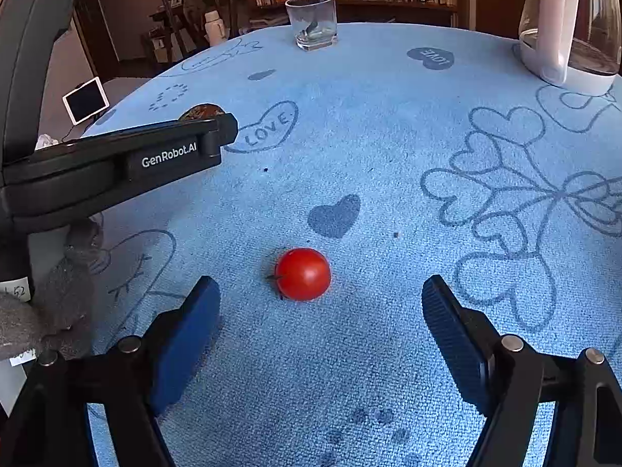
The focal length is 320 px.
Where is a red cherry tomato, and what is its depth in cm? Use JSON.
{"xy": [302, 273], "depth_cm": 14.7}
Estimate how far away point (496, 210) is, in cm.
17.6
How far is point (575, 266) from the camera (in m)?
0.135
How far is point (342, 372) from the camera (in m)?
0.127
